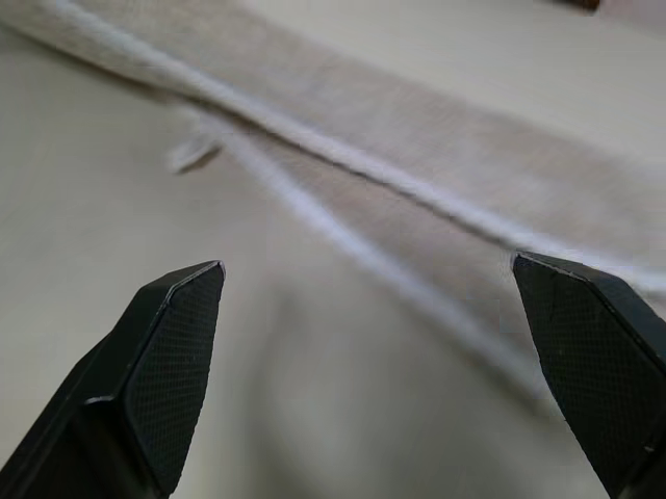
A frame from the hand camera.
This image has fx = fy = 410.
Prompt: I want the one farther from the camera, the point at [318, 50] or the point at [492, 251].
(A) the point at [492, 251]
(B) the point at [318, 50]
Response: B

Prompt: Estimate the real-world distance between the point at [280, 41] and the point at [198, 138].
(A) 2.1 inches
(B) 4.6 inches
Response: B

Prompt: More than 2.6 inches between the camera and the point at [400, 284]?
(A) No
(B) Yes
Response: B

Prompt: Give the depth of the point at [198, 138] relative to the camera.
(A) 7.6 inches
(B) 13.8 inches
Response: A

Prompt: Less than 2.3 inches between the lens and the point at [216, 295]?
(A) No
(B) Yes
Response: A

Prompt: Guess how far the point at [280, 41] is from the lens.
(A) 17.4 inches
(B) 10.5 inches
Response: B

